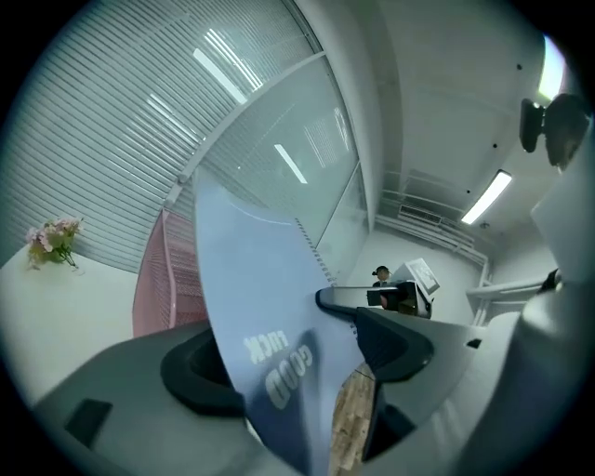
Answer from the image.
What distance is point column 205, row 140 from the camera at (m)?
0.371 m

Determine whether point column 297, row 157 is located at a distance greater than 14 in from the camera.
Yes

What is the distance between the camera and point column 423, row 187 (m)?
2.158 m

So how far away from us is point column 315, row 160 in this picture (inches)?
34.0 in

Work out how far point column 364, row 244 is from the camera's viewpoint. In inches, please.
124.6 in

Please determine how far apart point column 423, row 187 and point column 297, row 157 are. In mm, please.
2895 mm

